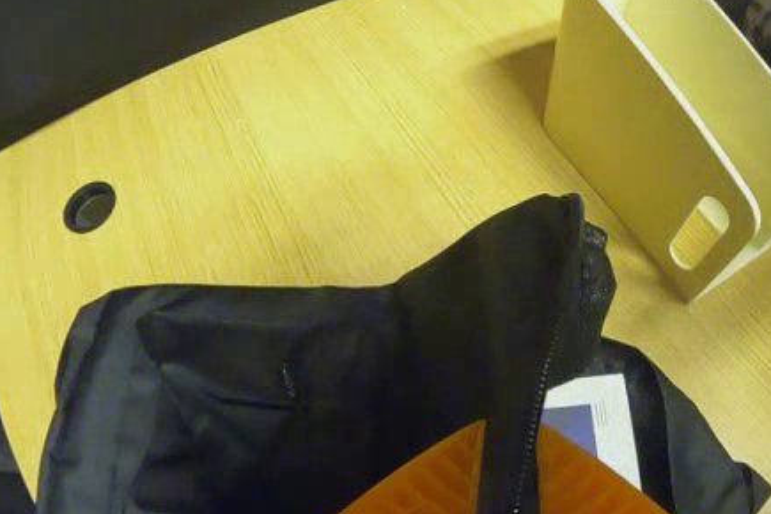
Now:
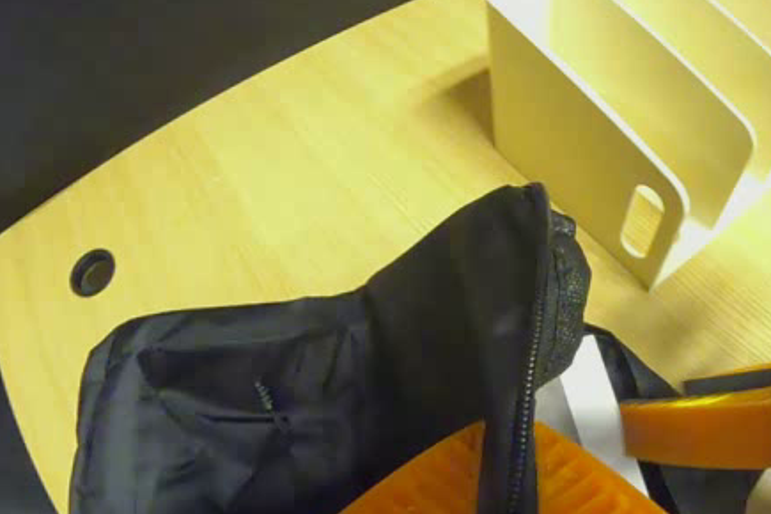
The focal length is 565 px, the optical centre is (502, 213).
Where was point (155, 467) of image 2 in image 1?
[143, 441]
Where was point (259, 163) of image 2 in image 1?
[287, 112]
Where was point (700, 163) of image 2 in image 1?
[761, 176]
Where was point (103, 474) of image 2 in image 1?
[82, 442]
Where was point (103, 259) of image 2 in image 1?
[103, 193]
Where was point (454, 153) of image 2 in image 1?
[498, 127]
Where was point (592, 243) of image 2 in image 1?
[632, 254]
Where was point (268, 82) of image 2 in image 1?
[308, 27]
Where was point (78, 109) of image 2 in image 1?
[101, 32]
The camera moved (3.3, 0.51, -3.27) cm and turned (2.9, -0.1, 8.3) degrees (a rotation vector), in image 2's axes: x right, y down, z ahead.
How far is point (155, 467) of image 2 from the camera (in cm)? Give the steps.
Same point in image 1: (143, 441)
Lens distortion: too large to triangulate
Estimated depth: about 28.5 cm
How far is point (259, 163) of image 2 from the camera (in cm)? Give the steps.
Same point in image 1: (287, 112)
Lens distortion: too large to triangulate
Estimated depth: about 51.6 cm
